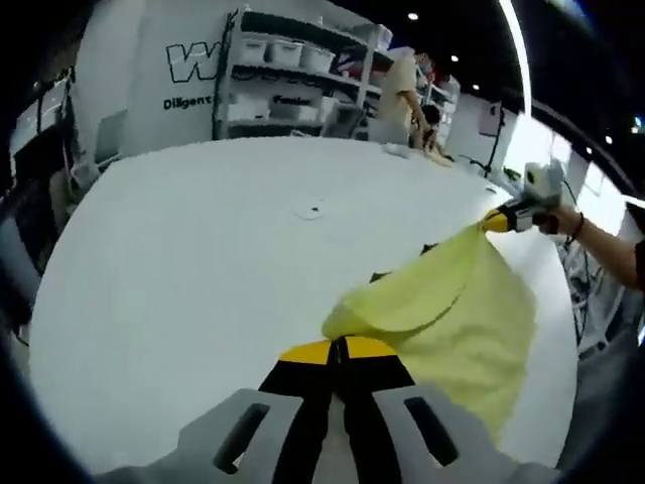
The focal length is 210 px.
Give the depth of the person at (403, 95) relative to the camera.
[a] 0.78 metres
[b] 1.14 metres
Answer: [b] 1.14 metres
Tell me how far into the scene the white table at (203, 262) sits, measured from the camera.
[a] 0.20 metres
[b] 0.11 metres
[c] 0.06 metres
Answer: [a] 0.20 metres
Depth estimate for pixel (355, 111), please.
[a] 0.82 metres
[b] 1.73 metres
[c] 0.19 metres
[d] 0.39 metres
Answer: [b] 1.73 metres
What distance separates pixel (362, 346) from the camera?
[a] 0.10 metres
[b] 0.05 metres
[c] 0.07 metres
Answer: [a] 0.10 metres
